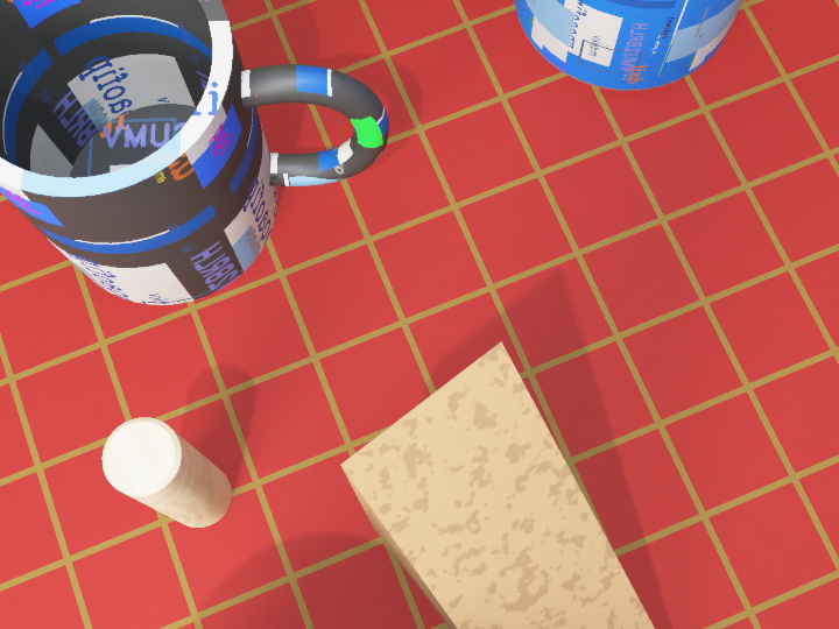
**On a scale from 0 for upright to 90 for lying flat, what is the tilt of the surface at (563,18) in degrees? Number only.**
0

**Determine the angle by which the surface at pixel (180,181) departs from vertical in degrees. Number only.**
0

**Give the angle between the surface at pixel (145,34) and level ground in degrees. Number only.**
89

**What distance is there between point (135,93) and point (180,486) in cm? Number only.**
14.0

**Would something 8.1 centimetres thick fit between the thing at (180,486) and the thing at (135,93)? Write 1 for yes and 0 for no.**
0

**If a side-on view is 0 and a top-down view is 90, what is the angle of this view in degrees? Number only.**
73

